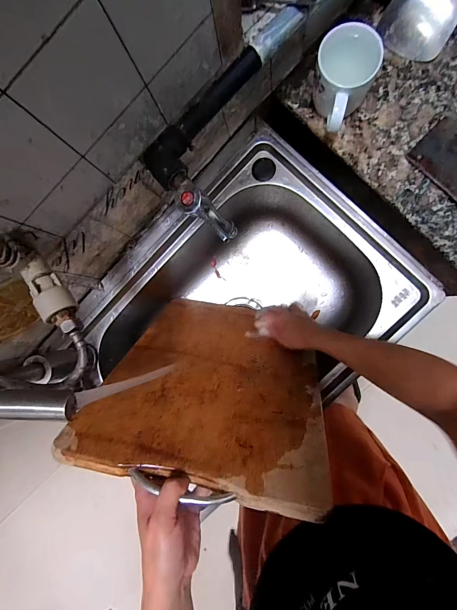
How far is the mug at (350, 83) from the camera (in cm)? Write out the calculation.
Edges: (374, 29), (326, 130)
True size ≈ 15.2 cm
Size in pixels = √((374 − 326)² + (130 − 29)²) = 112 px
Focal length ≈ 310 px
Distance from the camera = focal length × true size / size in pixels = 310 × 15.2 / 112 = 42.1 cm
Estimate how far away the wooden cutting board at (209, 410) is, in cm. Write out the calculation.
Edges: (54, 440), (332, 506)
True size ≈ 44.1 cm
Size in pixels = √((332 − 54)² + (506 − 440)²) = 286 px
Distance from the camera = focal length × true size / size in pixels = 310 × 44.1 / 286 = 47.8 cm
